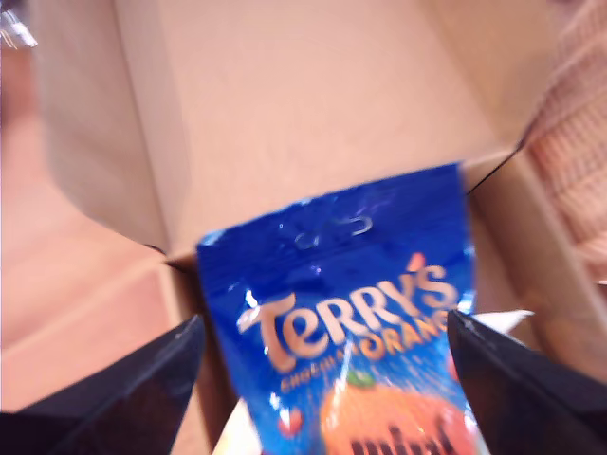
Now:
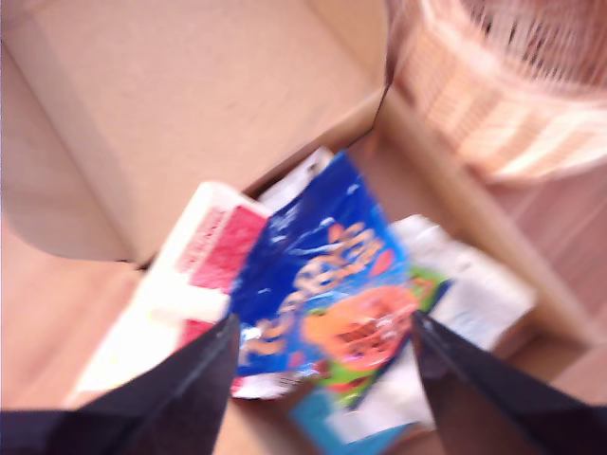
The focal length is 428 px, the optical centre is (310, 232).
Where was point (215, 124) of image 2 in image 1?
[309, 131]
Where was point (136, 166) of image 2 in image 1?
[207, 148]
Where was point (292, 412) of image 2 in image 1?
out of view
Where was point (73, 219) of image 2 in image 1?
[119, 183]
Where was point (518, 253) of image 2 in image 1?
out of view
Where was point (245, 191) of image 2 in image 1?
hidden
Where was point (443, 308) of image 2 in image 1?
hidden
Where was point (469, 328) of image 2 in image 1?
hidden
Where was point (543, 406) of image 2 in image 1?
on the gripper
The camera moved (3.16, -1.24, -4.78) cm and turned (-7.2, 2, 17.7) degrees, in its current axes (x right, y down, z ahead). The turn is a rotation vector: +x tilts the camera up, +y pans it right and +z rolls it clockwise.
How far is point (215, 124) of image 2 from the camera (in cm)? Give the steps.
Match in image 1: (309, 131)
Lens distortion: small
With the camera's turn undone = (309, 131) rotated by (7.2, -2, -17.7) degrees = (254, 80)
Shift in y = 80 - 124 = -44 px
Pixels from centre = 80 - 232 = -152 px
Depth = (focal length * move down - pixels from centre * move ahead) / shift = (428 * (-1.24) - (-152) * (-4.78)) / (-44) = (-530.72 - 726.56) / (-44) = -1257.28 / (-44) = 28.6 cm
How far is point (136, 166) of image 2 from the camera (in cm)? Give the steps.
Match in image 1: (207, 148)
Lens distortion: small
With the camera's turn undone = (207, 148) rotated by (7.2, -2, -17.7) degrees = (158, 130)
Shift in y = 130 - 166 = -36 px
Pixels from centre = 130 - 232 = -102 px
Depth = (focal length * move down - pixels from centre * move ahead) / shift = (428 * (-1.24) - (-102) * (-4.78)) / (-36) = (-530.72 - 487.56) / (-36) = -1018.28 / (-36) = 28.3 cm
